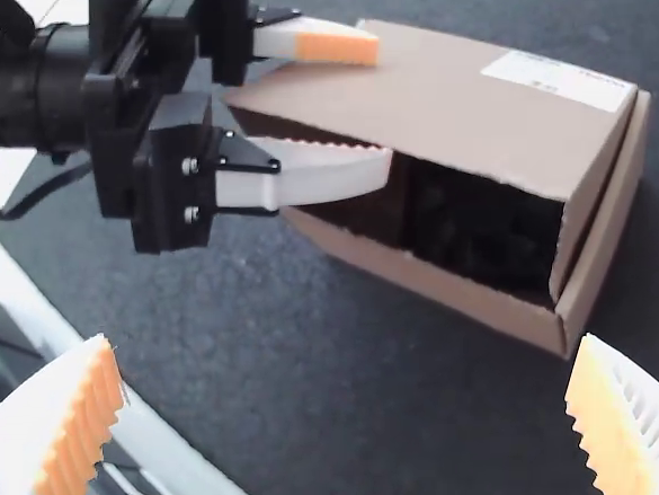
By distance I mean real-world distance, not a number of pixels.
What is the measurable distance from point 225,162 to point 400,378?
7.34 inches

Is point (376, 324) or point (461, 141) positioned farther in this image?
point (376, 324)

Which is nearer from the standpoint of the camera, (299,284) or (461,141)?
(461,141)

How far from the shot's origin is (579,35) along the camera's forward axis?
15.60 inches

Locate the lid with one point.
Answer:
(475, 99)

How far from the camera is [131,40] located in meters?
0.216

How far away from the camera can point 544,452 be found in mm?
303

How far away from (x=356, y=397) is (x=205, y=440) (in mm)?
109

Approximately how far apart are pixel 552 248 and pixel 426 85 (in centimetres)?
12.0

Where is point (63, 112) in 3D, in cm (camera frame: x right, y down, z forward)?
(-11.1, -5.7, 23.2)

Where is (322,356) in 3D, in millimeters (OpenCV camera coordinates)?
(-4, 67, 379)

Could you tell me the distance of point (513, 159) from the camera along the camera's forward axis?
21.7 cm

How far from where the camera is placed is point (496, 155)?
220 millimetres

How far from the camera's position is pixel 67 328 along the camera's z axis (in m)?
0.478

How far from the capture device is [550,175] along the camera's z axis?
20.8cm

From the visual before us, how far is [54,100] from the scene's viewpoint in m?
0.229

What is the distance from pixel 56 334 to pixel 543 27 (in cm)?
46.5

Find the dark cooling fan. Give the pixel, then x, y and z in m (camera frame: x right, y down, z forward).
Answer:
[475,230], at (0.082, -0.010, 0.344)

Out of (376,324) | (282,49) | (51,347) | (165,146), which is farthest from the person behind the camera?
(51,347)
